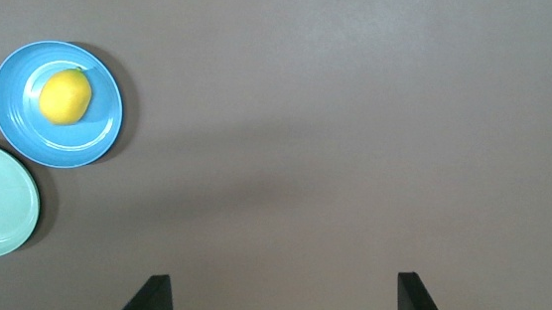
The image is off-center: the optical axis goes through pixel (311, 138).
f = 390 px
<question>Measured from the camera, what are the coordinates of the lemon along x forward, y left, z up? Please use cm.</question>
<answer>55.2, 35.3, 6.6</answer>
